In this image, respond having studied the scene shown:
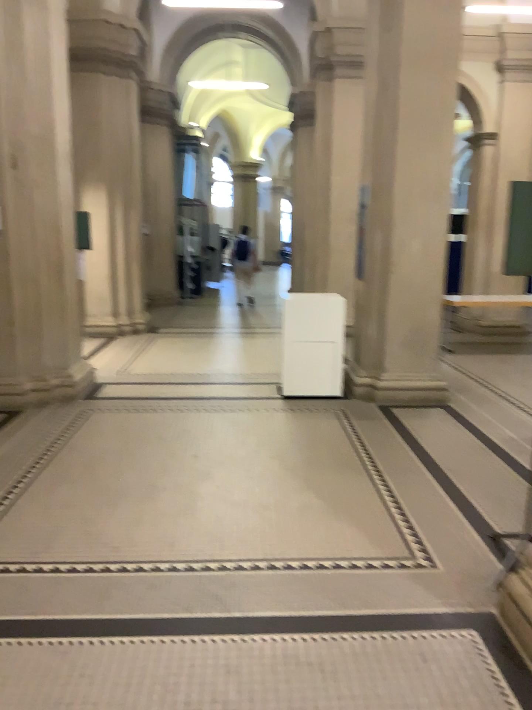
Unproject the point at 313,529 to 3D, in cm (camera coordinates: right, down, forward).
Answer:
(26, 98, 317)

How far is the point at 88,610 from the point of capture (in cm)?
247

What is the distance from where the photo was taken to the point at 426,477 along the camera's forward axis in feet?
12.7

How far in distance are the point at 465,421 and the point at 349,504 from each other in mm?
1922

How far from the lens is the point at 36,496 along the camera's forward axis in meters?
3.54

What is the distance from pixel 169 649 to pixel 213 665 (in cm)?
20

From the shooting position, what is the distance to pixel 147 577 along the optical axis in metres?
2.71

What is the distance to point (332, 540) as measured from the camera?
10.0 ft

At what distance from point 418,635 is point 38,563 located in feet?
5.76

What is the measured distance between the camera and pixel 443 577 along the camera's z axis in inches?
108

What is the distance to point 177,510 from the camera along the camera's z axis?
337 cm

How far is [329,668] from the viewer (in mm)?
2168

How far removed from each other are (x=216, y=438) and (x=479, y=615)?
2.51 meters

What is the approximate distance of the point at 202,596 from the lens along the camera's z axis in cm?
258

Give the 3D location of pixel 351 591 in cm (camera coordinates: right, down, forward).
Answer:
(39, 109, 264)

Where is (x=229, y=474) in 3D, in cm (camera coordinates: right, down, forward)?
(-23, 84, 389)
